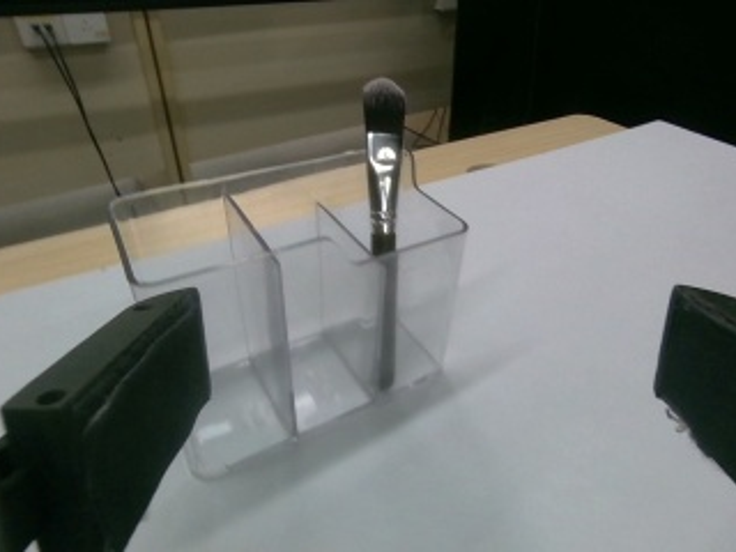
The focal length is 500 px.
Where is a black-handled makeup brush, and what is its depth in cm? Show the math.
Position in the image: (382, 95)
Opposite edges: (384, 79), (384, 389)
Span in pixels = 389 - 79 = 310 px
Real span ≈ 14.1 cm
Depth = focal length · real span / span in pixels = 500 · 14.1 / 310 = 22.7 cm
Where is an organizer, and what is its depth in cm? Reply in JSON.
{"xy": [254, 235], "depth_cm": 17.4}
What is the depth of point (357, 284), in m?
0.19
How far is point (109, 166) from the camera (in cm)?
128.9
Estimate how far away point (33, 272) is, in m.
0.34
